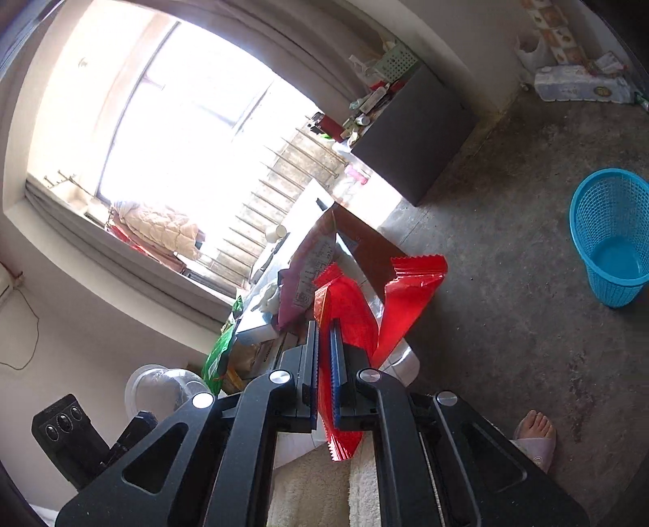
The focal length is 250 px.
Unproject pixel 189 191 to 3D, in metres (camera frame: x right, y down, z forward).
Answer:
(-1.332, -0.767, 2.157)

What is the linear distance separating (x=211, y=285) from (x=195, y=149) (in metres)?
1.322

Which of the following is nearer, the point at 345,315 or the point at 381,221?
the point at 345,315

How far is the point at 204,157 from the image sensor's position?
204.9 centimetres

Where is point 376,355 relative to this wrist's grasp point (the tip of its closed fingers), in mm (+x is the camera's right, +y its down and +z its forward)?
(29, 14, 6)

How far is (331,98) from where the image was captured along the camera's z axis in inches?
42.60

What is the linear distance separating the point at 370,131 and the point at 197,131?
6.149 ft

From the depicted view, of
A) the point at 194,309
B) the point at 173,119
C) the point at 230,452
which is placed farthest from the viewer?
the point at 173,119

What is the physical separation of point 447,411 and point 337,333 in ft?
0.198

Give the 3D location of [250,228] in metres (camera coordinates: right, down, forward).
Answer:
(-0.761, -0.410, 2.522)

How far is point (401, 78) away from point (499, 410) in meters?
1.247

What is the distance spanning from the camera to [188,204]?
2147 millimetres

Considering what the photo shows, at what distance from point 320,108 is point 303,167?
121.0 cm

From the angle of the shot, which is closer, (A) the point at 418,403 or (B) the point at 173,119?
(A) the point at 418,403

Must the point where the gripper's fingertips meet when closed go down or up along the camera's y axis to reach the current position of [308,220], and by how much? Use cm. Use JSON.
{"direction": "up", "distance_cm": 16.3}

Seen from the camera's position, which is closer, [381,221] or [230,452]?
[230,452]

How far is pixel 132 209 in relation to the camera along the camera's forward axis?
1690mm

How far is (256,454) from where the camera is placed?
47mm

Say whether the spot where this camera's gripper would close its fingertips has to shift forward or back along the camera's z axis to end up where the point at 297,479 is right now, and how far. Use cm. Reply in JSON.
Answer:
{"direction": "forward", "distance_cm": 11.0}

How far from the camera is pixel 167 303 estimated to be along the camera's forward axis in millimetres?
1404

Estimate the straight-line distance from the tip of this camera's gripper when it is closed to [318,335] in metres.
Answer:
0.020

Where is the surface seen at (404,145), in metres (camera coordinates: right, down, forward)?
(0.347, -0.525, 0.942)

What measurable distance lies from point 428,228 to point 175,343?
4.976 ft

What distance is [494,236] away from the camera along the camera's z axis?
662 mm

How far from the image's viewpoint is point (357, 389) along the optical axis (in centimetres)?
7.7

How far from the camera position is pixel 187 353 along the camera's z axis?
1.349 m

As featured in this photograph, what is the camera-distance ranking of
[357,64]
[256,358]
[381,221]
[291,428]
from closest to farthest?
[291,428] < [256,358] < [357,64] < [381,221]
